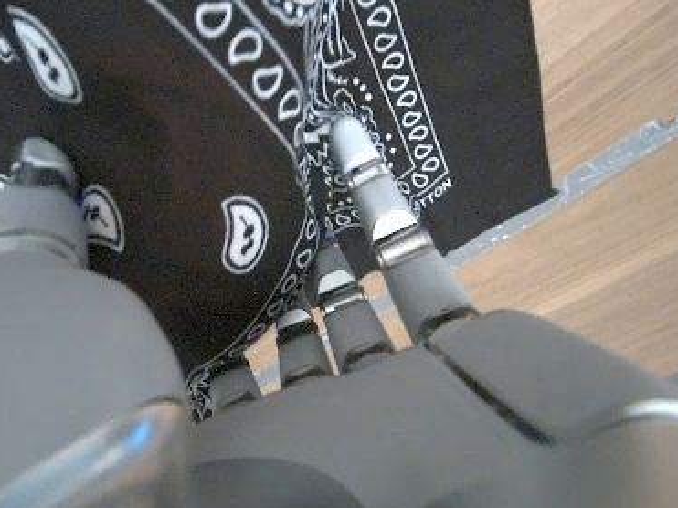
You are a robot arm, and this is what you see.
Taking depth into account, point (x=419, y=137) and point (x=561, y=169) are 9.4 centimetres apart.
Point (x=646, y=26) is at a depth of 22.2 centimetres.
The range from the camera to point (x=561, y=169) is 25.8 centimetres.
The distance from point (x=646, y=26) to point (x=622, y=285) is 17.0 centimetres.
